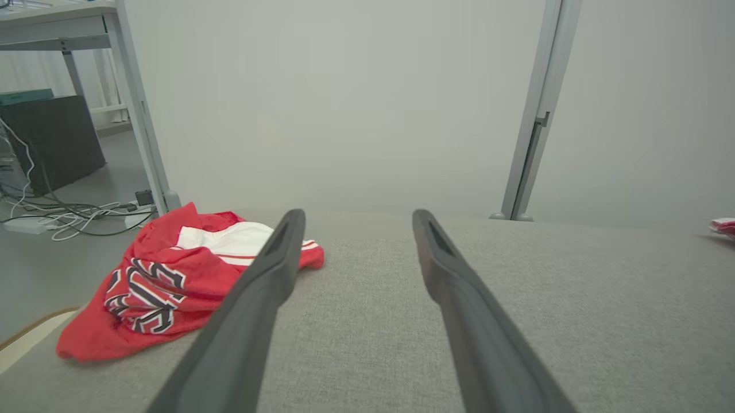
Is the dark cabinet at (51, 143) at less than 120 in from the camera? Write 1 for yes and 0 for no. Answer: 1
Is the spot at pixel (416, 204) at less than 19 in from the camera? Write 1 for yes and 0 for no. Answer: 0
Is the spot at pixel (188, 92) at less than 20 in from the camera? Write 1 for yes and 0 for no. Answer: 0
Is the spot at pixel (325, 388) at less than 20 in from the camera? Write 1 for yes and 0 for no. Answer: 1
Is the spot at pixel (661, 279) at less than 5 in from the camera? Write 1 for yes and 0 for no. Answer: 0
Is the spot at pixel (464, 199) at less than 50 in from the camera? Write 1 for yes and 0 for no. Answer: 1
